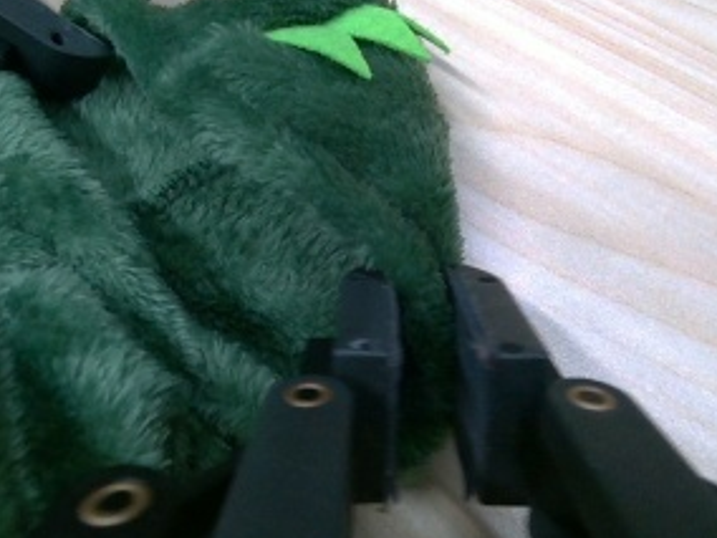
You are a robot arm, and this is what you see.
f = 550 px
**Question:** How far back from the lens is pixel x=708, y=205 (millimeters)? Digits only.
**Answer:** 123

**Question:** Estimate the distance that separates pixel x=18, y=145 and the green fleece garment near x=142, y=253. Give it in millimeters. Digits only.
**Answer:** 29

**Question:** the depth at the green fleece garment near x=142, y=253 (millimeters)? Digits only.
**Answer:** 83

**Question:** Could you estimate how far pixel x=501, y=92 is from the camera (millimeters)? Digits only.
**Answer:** 143

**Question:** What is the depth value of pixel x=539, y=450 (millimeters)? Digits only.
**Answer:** 71

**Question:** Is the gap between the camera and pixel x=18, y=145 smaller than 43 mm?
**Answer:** no

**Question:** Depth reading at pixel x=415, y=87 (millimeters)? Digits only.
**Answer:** 101

